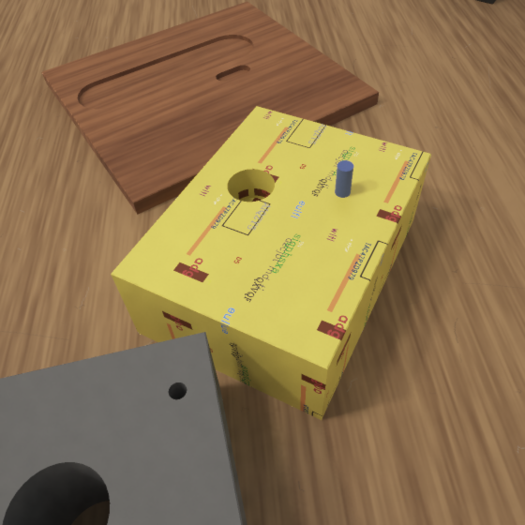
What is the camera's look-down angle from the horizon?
52 degrees
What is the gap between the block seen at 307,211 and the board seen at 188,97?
1.2 centimetres
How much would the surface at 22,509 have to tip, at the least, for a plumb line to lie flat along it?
0 degrees
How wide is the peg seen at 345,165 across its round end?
0.8 centimetres
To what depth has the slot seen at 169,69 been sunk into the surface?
0.4 centimetres
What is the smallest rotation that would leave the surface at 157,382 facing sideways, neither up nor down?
90 degrees
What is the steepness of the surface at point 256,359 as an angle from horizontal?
90 degrees
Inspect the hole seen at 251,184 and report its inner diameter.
2.4 centimetres
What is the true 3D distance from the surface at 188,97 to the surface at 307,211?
17.9 centimetres
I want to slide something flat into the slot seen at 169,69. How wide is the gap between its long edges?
3.9 centimetres
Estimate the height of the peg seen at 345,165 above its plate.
1.7 centimetres
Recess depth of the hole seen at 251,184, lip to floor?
2.0 centimetres
